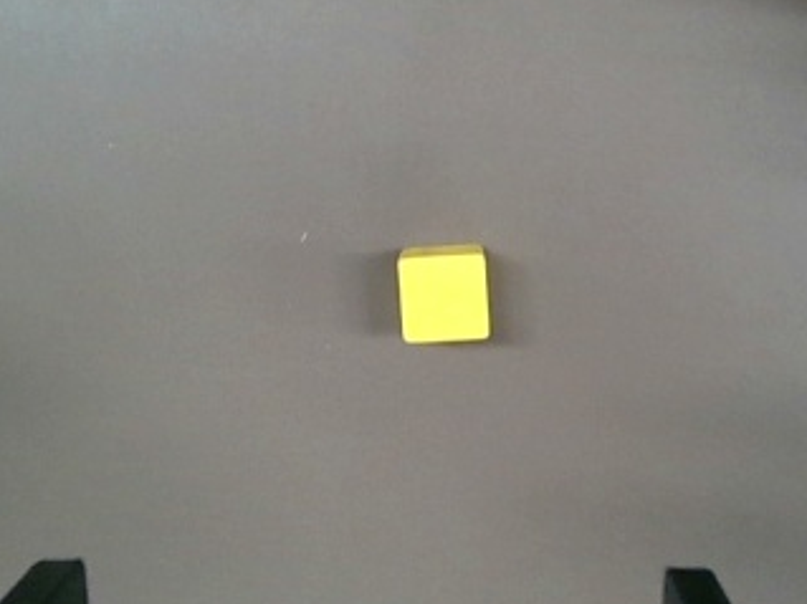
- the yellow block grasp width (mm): 52
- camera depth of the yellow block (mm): 562
